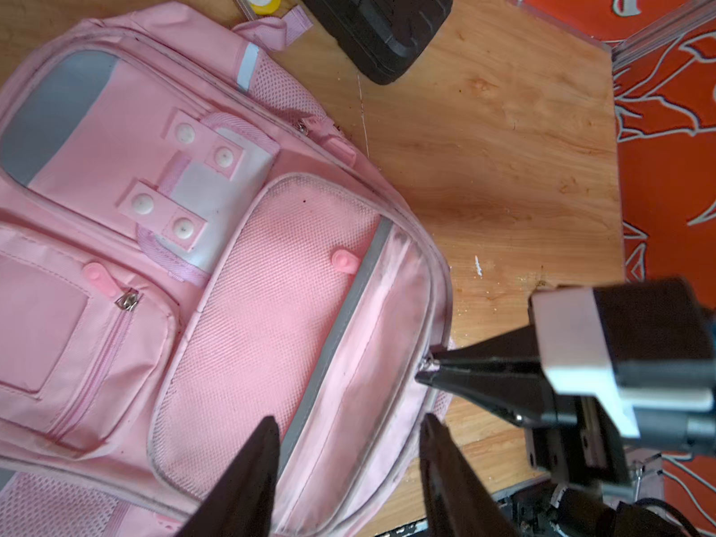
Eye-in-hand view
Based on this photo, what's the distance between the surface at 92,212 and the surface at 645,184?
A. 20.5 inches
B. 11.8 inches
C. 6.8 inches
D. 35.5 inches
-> D
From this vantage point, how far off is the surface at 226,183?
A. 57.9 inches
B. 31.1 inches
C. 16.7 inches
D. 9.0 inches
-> D
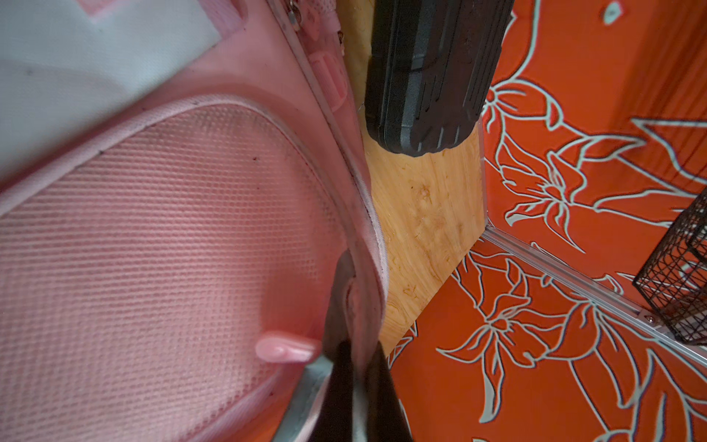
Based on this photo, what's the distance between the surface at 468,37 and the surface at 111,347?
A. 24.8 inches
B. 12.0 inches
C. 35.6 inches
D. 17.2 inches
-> B
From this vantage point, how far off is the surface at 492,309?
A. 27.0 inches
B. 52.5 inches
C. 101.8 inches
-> A
